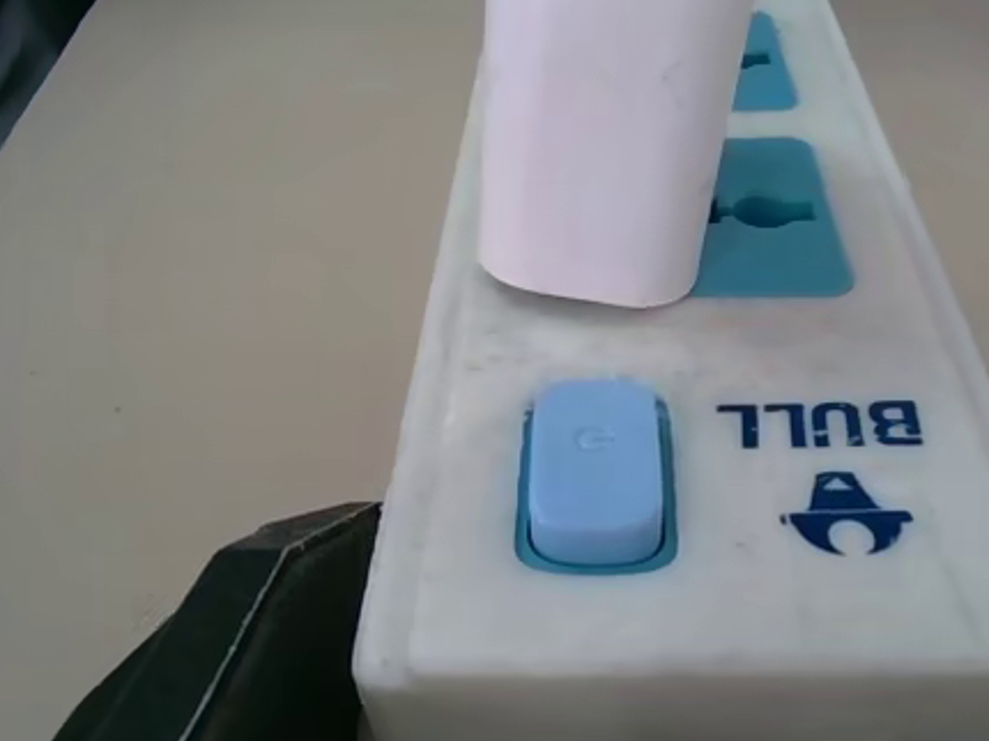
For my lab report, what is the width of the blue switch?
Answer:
Approximately 1.1 centimeters
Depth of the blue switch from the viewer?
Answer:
Approximately 7.4 centimeters
